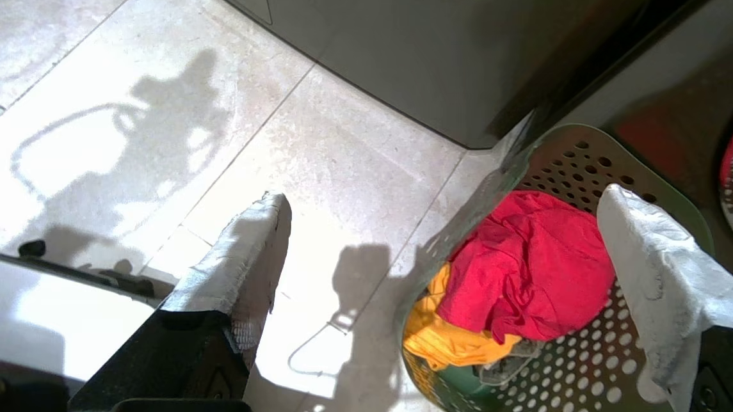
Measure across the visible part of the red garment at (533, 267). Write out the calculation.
Actual span ≈ 22.3 cm
Opposite edges: (507, 332), (560, 200)
Span in pixels = √((560 - 507)² + (332 - 200)²) = 142 px
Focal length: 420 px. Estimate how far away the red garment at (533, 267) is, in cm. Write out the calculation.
Depth = focal length × actual span / span in pixels = 420 × 22.3 / 142 = 66.0 cm
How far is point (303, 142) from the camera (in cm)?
74.7
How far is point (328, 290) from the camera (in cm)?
70.2
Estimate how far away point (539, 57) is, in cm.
51.1
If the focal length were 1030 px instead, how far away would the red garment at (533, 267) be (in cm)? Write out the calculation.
Depth = focal length × actual span / span in pixels = 1030 × 22.3 / 142 = 161.8 cm
